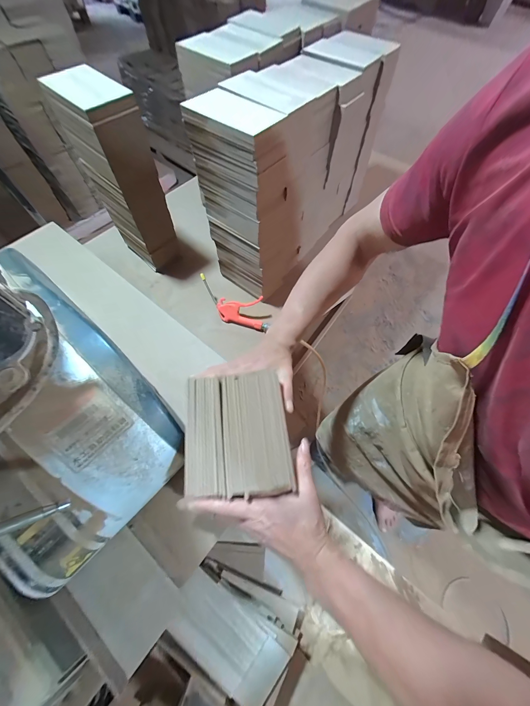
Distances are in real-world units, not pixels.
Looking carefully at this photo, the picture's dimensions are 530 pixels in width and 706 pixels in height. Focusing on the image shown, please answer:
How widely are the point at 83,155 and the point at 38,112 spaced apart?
1.404 m

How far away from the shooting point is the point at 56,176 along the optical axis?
1.635 meters

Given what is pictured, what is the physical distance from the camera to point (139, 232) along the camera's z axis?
0.672 metres

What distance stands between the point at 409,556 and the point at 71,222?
2.700 m

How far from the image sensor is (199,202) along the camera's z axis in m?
1.117

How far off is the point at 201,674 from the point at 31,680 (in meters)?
0.273

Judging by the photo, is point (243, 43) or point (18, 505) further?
point (243, 43)

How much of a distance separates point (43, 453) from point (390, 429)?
58.2 cm

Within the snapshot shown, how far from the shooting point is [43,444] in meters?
0.293

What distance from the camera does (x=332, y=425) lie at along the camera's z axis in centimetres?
78.7

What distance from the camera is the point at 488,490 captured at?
283 millimetres

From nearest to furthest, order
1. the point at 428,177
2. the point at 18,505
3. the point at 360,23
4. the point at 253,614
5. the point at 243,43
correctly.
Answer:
1. the point at 428,177
2. the point at 18,505
3. the point at 253,614
4. the point at 243,43
5. the point at 360,23

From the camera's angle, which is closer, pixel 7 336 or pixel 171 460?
pixel 7 336

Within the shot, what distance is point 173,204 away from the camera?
104.5 cm

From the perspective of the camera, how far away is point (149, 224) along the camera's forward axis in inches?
26.43

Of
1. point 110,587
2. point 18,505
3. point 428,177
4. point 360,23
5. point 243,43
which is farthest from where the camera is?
point 360,23

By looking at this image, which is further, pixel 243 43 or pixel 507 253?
pixel 243 43

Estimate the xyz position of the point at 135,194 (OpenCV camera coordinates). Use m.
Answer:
(-0.296, -0.364, 0.598)

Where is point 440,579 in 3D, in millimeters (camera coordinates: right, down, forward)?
(727, 938, 1077)

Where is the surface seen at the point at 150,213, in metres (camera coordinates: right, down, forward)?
(-0.288, -0.350, 0.654)

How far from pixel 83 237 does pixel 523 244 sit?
232.7 cm

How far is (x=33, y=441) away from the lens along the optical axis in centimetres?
29.1

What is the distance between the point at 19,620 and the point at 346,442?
2.263 feet
